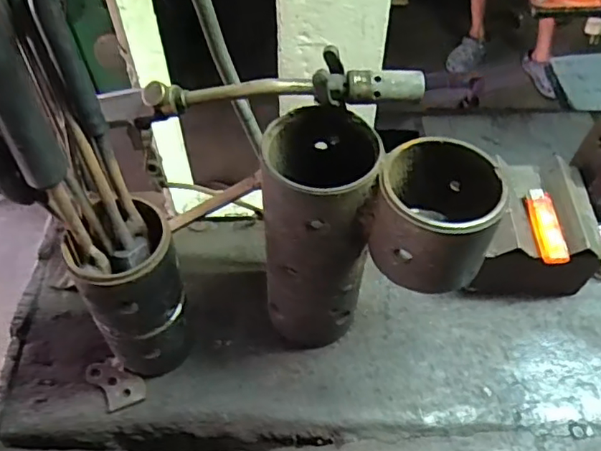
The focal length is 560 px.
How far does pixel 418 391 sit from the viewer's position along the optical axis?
531 millimetres

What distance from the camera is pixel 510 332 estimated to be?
568mm

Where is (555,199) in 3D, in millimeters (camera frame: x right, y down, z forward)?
(256, -26, 566)

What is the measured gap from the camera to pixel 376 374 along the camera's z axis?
54.0 centimetres

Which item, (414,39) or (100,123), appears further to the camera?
(414,39)

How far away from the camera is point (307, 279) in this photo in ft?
1.531

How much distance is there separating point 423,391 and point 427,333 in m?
0.061

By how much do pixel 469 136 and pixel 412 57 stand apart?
1.768 m

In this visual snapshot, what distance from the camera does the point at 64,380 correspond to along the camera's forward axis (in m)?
0.536

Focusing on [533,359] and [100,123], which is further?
[533,359]

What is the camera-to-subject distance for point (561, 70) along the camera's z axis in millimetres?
1483

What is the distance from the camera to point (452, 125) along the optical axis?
0.970m

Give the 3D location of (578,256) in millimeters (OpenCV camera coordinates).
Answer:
(262, 29, 530)

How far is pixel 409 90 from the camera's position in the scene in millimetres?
409

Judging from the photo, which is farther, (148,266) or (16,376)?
(16,376)

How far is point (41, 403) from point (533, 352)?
18.59 inches

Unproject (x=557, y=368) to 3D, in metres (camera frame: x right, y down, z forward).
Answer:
(0.250, 0.138, 0.547)

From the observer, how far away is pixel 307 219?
1.323ft

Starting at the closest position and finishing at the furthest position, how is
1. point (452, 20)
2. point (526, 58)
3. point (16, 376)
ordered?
point (16, 376) → point (526, 58) → point (452, 20)

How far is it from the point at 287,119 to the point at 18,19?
0.191 metres

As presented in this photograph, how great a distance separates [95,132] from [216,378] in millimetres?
264

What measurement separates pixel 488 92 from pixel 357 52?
170.7 cm

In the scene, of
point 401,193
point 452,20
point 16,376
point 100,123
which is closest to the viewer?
point 100,123
